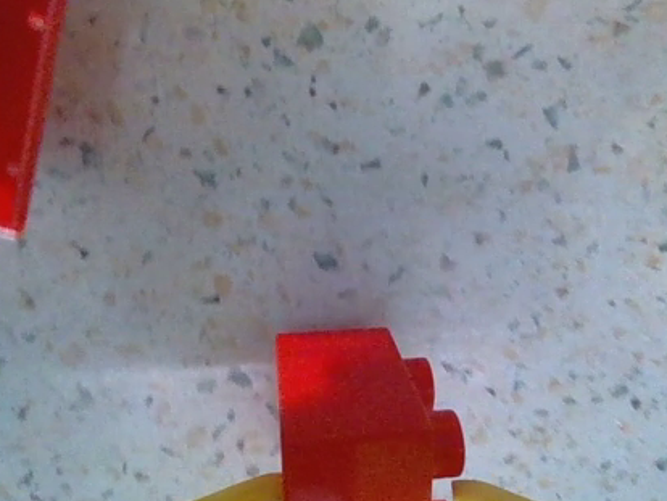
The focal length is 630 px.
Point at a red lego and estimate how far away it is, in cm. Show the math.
Pixel: (368, 443)
Endpoints: (284, 481), (460, 473)
Apparent size = sqrt((460 - 284)^2 + (481 - 473)^2) = 176 px
True size ≈ 2.5 cm
Depth = focal length * true size / apparent size = 630 * 2.5 / 176 = 8.9 cm
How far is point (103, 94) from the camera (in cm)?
8.9
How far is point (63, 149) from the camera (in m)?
0.09
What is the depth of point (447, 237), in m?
0.11
